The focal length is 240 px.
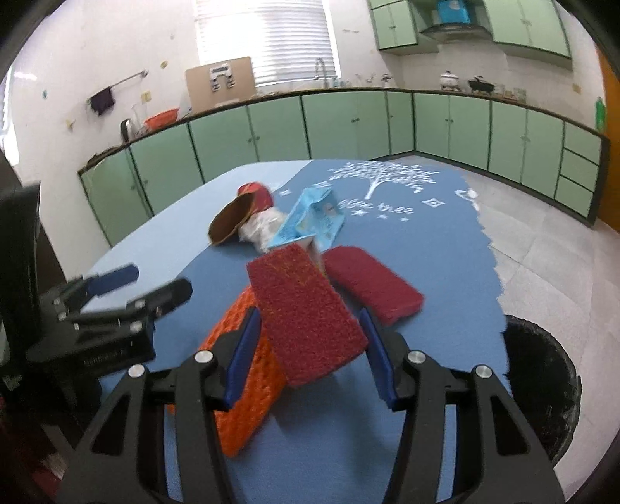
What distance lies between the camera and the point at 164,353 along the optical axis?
16.1 cm

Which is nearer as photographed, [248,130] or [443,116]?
[248,130]

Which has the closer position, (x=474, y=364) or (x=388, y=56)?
(x=474, y=364)

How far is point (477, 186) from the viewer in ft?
4.984

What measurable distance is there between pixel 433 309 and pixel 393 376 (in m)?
0.115

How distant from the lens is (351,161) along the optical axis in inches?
19.34

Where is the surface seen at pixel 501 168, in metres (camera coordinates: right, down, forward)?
(1.688, -0.759, 1.503)

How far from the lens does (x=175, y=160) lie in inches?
51.37

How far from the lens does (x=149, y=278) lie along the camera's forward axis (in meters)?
0.251

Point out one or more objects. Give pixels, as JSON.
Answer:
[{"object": "orange sponge", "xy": [247, 393]}, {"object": "black trash bin", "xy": [543, 388]}]

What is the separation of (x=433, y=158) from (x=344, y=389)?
8.721ft

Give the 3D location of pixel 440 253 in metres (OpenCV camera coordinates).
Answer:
(0.127, 0.000, 0.211)

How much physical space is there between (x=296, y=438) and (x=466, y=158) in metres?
2.492

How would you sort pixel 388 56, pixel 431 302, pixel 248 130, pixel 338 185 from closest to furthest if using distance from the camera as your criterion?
pixel 431 302 < pixel 338 185 < pixel 248 130 < pixel 388 56

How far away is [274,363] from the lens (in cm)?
12.6

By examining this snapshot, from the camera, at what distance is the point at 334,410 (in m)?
0.118

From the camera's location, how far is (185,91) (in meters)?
1.460

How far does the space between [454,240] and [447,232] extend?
0.050ft
